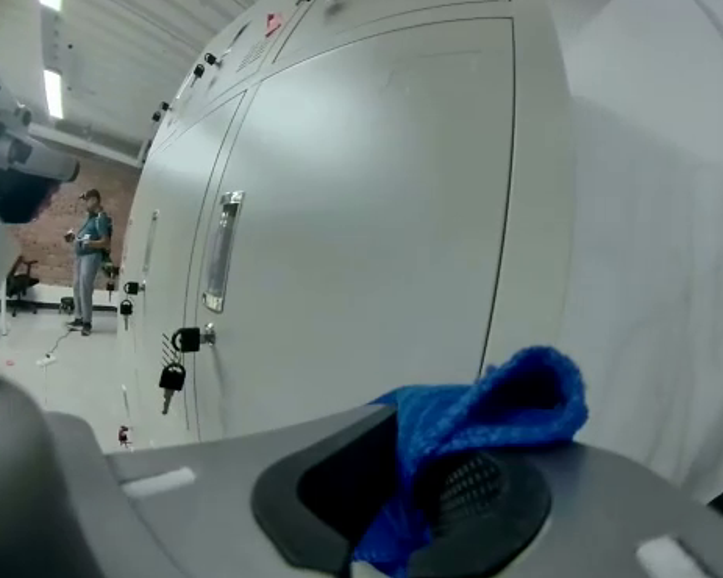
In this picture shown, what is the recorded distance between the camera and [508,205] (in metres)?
0.09

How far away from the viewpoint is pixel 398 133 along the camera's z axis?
0.12 metres

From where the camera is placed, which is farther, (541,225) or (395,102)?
(395,102)

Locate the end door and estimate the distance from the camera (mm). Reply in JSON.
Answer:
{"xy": [373, 210], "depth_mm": 128}

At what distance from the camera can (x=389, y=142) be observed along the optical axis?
12.7 cm

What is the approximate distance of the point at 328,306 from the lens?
139mm

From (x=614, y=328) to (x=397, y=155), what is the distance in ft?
0.46

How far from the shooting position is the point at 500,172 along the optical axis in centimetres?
9.4

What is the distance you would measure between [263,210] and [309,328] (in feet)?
0.34

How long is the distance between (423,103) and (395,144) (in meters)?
0.03

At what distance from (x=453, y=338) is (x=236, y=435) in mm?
208

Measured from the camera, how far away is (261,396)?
6.57 inches

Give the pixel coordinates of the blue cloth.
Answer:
[491,403]

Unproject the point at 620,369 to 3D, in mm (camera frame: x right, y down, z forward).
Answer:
(109, 36, 61)

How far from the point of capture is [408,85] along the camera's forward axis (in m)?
0.12

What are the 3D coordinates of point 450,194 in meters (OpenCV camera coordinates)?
(0.043, -0.048, 0.107)

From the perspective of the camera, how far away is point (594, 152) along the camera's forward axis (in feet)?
0.23

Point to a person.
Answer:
(92, 258)

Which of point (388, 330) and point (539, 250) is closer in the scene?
point (539, 250)

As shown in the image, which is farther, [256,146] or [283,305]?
[256,146]
